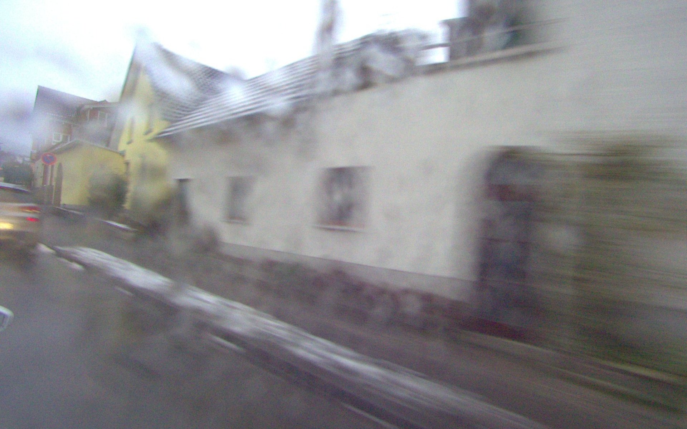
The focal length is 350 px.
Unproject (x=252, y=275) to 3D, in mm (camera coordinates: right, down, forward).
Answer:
(-1985, 1054, 7593)

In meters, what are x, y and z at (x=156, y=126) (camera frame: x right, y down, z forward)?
(-8.47, -4.23, 15.83)

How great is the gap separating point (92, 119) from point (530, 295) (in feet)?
133

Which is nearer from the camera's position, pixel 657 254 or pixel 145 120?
pixel 657 254

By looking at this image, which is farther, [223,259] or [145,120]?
[145,120]

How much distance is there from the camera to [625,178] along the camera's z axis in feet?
13.6

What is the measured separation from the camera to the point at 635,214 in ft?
13.0

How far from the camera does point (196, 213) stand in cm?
1007

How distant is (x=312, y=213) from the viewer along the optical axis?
7.03m

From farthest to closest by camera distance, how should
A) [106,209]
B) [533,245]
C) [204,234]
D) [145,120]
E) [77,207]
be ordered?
[77,207]
[145,120]
[106,209]
[204,234]
[533,245]

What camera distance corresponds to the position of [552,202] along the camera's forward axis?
460 cm

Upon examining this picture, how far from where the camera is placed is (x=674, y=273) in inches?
153

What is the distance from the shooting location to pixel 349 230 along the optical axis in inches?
250

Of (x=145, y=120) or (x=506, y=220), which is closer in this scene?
(x=506, y=220)

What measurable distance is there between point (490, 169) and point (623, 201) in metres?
1.59

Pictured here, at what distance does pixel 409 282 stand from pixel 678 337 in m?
3.11

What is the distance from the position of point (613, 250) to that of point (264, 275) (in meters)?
5.87

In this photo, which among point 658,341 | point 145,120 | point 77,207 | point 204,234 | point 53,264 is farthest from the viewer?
point 77,207

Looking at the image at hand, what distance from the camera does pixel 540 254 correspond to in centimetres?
469

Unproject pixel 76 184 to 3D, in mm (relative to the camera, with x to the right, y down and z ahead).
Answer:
(-14680, -2078, 19302)

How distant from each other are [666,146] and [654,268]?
51.5 inches

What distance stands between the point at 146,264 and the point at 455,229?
653cm

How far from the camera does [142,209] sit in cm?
1074
